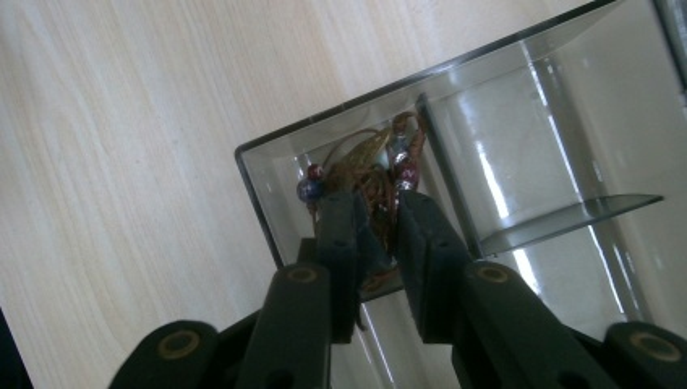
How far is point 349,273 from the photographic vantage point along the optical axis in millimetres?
76

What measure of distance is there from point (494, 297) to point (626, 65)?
0.423 feet

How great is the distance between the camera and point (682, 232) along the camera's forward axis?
0.14 metres

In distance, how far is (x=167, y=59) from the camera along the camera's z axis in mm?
152

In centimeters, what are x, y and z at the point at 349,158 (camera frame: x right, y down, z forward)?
(0.2, -1.3, 12.3)

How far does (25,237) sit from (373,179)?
0.559 ft

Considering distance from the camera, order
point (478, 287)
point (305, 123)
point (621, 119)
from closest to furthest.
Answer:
point (478, 287), point (305, 123), point (621, 119)

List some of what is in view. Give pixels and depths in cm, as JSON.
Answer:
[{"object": "box wall", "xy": [566, 122], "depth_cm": 13.9}]

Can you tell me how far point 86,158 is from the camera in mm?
159

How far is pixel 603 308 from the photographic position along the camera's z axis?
0.14m

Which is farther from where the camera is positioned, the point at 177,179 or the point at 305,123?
the point at 177,179

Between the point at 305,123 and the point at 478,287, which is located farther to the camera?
the point at 305,123

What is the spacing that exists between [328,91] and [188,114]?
6.2cm

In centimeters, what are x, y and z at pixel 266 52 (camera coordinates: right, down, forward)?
(-3.2, -6.0, 14.8)

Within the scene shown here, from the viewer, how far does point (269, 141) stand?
0.11m

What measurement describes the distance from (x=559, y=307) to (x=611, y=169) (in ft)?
0.20

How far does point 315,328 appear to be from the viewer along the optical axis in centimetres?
5.6

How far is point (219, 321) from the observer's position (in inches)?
6.23
